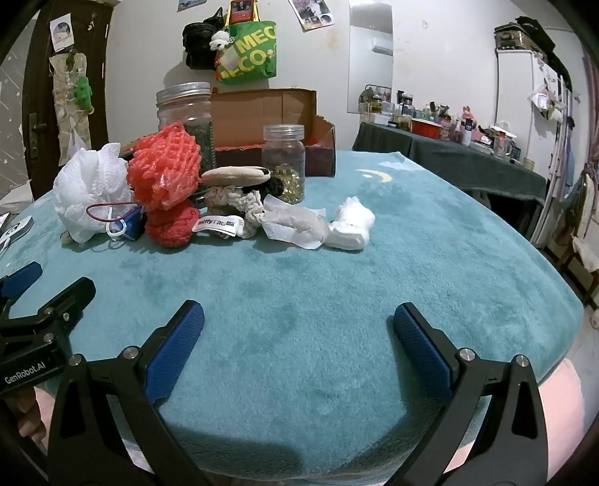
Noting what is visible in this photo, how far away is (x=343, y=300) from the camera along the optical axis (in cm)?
11.9

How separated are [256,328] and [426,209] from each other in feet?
0.715

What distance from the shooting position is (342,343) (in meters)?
0.096

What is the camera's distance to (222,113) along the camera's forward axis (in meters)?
0.467

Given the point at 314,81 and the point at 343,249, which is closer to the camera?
the point at 343,249

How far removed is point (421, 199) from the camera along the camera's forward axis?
255 mm

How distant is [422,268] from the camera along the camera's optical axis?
141mm

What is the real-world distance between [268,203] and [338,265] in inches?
2.77

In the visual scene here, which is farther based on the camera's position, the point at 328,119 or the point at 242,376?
the point at 328,119

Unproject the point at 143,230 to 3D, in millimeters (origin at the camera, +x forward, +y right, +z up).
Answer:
(177, -140, 7)

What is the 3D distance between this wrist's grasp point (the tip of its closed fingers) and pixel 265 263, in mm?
34

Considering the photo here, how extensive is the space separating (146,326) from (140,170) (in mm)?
98

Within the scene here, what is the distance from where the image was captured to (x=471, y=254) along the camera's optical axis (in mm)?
153

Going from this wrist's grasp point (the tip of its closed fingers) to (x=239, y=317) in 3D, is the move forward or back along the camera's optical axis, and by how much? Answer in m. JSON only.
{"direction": "back", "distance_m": 0.021}

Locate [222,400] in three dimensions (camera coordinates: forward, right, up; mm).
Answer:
(70, -29, -63)

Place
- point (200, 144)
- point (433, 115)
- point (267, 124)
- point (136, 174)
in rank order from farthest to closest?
point (433, 115), point (267, 124), point (200, 144), point (136, 174)

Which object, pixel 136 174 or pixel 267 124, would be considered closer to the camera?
pixel 136 174

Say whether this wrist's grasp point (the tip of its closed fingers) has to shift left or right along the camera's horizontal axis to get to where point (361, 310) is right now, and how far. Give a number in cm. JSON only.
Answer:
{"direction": "right", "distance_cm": 3.2}

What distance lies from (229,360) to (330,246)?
0.339 feet

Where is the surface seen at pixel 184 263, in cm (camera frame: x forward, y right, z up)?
(14.3, -7.6, -1.7)

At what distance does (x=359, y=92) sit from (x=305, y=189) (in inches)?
51.23

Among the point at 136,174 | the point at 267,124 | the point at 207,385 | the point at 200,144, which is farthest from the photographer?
the point at 267,124

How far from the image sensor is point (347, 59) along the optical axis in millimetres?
1065

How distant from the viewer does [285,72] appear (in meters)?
1.112

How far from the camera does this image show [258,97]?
455mm

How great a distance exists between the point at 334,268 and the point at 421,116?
1470 mm

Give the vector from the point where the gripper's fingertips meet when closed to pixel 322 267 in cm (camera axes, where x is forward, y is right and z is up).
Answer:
(1.4, 1.5, 1.8)
